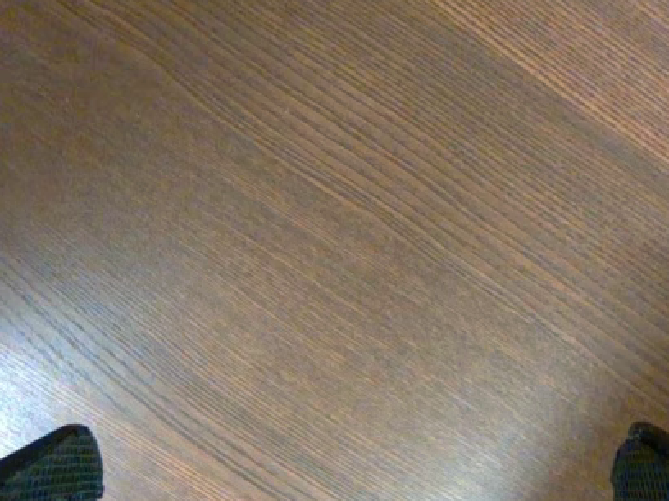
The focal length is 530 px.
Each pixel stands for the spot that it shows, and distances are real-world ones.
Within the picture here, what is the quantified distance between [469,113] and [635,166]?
0.09 meters

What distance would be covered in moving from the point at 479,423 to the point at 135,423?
19.6cm

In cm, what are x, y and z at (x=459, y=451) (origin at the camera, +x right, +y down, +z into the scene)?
(7.0, 11.1, 28.8)

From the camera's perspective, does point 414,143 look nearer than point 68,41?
Yes

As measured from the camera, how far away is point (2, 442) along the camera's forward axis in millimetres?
323

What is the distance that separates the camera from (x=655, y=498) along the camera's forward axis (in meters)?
0.08

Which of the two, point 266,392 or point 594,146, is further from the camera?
point 266,392

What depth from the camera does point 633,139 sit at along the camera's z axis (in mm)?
263

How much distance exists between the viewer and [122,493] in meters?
0.32

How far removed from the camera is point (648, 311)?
0.27 meters

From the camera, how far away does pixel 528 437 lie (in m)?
0.28

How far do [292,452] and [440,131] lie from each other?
195 mm

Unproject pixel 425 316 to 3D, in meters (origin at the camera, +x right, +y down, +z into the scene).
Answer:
(0.049, 0.036, 0.284)

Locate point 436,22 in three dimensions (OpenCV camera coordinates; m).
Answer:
(0.053, -0.117, 0.272)

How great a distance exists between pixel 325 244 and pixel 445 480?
0.15 meters

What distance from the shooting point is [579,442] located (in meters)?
0.28

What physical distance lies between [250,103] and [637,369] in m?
0.25

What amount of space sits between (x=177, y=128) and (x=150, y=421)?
0.17 m

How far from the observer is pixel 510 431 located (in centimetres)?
28.3

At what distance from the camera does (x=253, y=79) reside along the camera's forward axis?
287 mm

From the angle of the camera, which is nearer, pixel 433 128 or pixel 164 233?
pixel 433 128
